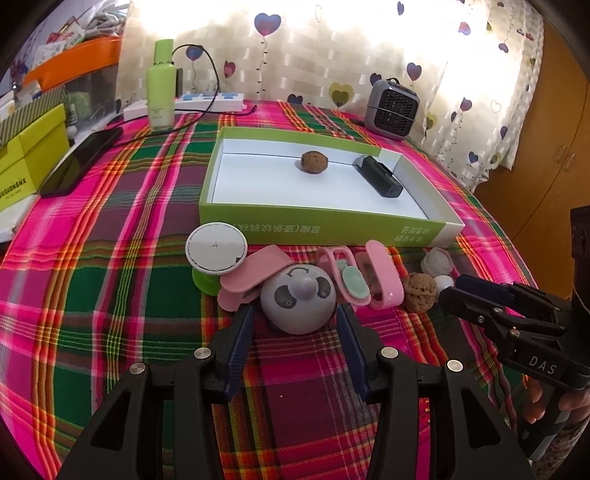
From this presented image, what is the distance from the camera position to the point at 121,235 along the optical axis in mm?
141

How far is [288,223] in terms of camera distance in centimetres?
14.6

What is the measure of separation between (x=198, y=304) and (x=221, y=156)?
0.566 feet

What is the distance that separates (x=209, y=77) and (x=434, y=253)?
0.60 metres

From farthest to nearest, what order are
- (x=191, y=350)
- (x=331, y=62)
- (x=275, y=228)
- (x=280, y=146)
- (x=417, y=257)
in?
(x=331, y=62), (x=280, y=146), (x=417, y=257), (x=275, y=228), (x=191, y=350)

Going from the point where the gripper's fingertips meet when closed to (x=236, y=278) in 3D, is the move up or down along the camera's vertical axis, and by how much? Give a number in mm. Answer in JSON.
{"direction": "up", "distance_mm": 21}

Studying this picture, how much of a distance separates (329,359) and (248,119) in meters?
0.37

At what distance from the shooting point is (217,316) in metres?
0.12

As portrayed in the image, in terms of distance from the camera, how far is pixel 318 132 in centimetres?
34.8

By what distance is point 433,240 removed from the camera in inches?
7.48

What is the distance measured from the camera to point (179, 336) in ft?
0.35

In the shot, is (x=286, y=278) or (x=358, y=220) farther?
(x=358, y=220)

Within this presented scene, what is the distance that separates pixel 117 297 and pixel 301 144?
238 millimetres

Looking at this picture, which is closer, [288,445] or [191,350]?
[288,445]

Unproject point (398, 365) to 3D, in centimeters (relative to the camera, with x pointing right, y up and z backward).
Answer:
(3.7, -4.1, -6.8)

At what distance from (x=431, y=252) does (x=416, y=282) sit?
52 millimetres

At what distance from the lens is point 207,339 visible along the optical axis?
0.366 feet

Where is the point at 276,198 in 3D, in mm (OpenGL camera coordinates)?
(-16, 47, -198)

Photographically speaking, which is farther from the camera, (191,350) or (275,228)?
(275,228)

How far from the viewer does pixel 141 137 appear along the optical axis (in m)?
0.24

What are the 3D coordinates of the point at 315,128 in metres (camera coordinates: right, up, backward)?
(0.038, 0.219, -0.362)

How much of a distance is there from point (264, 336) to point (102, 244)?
145mm

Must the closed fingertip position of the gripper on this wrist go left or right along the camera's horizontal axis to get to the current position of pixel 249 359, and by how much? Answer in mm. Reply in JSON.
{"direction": "left", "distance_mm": 23}

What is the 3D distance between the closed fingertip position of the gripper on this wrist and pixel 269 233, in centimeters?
5.3

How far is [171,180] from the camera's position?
194mm

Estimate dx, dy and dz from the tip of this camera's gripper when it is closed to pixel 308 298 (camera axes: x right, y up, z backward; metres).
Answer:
(0.008, 0.009, 0.010)

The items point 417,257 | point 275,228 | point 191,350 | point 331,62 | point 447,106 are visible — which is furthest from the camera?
point 447,106
